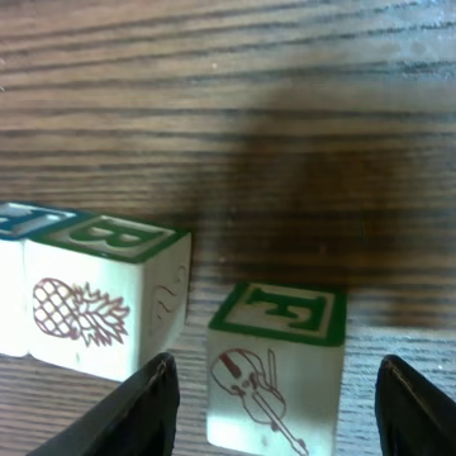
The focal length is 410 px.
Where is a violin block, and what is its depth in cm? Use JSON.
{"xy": [276, 327], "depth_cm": 8.8}
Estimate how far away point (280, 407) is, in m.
0.084
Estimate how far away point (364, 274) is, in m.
0.108
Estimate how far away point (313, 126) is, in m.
0.101
